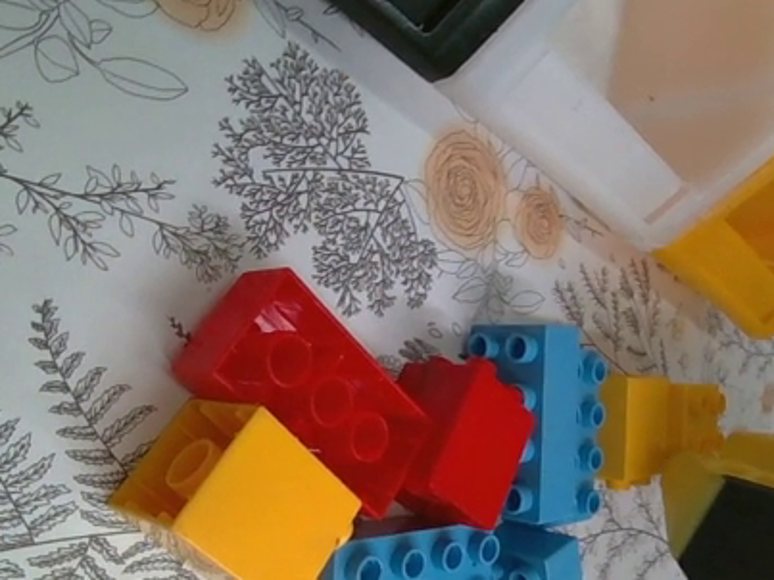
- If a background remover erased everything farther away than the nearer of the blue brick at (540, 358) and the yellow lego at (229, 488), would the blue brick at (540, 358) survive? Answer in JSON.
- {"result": "no"}
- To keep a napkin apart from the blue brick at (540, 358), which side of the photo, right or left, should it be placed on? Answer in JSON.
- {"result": "left"}
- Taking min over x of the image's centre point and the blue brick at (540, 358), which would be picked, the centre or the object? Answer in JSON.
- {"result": "the centre"}
